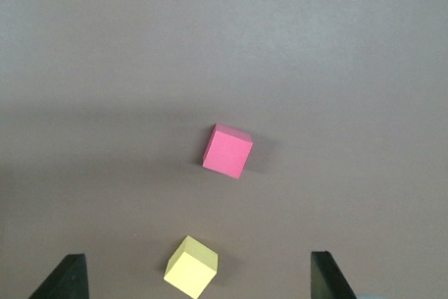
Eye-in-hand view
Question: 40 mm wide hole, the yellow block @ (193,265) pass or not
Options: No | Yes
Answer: No

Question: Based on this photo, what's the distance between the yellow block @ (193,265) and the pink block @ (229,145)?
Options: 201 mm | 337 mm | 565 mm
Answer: 201 mm

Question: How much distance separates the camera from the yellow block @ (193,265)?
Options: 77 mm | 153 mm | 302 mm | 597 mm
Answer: 597 mm

